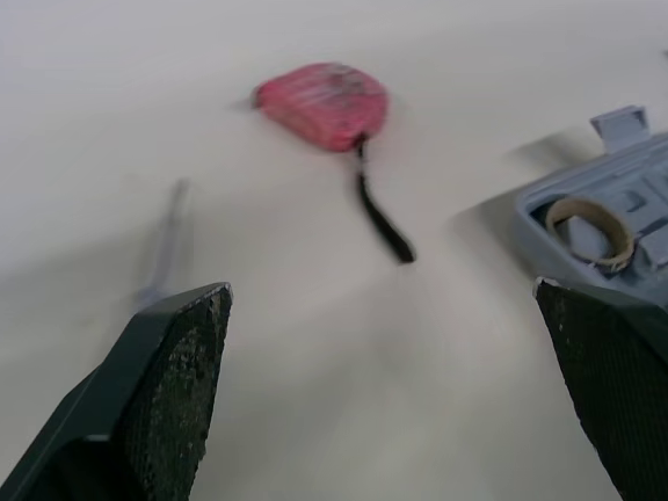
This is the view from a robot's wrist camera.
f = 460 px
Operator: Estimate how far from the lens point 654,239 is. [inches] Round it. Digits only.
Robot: 8
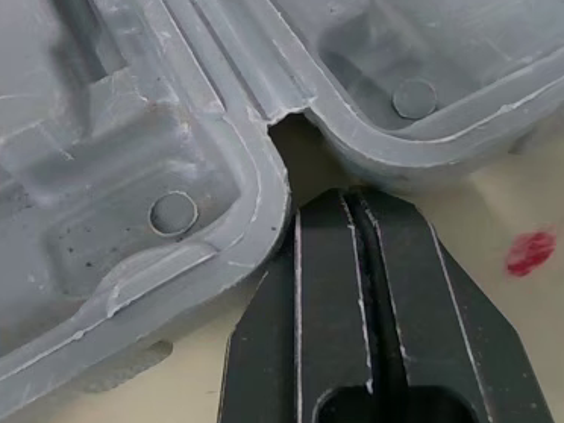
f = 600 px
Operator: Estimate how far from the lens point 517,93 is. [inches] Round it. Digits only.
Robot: 3
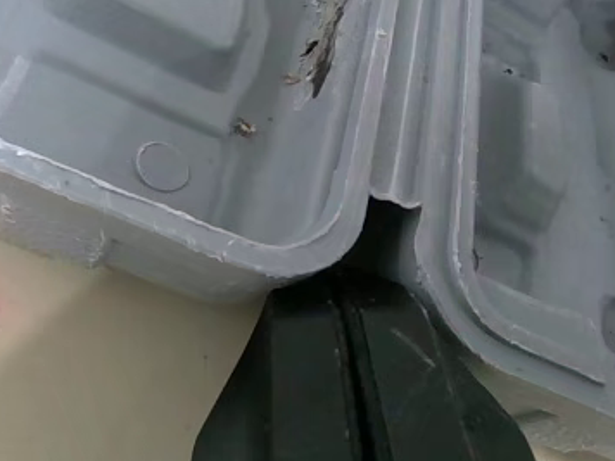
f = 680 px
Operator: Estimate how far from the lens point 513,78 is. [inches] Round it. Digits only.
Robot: 6
